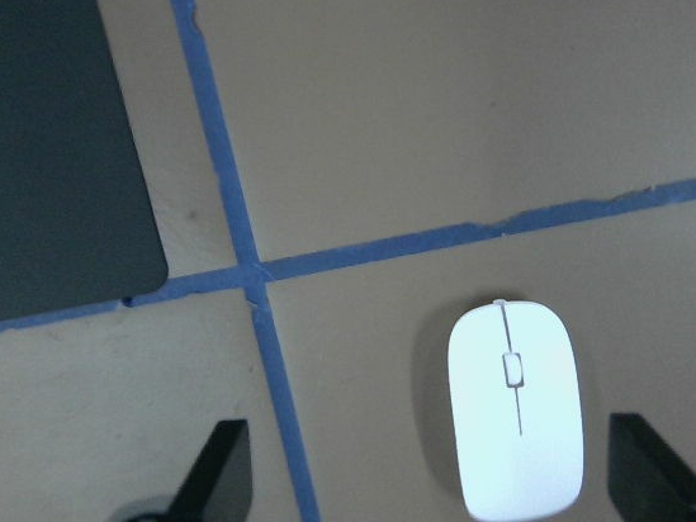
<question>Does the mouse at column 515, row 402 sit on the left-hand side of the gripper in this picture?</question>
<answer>no</answer>
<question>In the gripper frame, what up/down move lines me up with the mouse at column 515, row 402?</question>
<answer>down by 3.8 centimetres</answer>
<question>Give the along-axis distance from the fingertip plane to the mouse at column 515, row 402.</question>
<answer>~10.4 centimetres</answer>
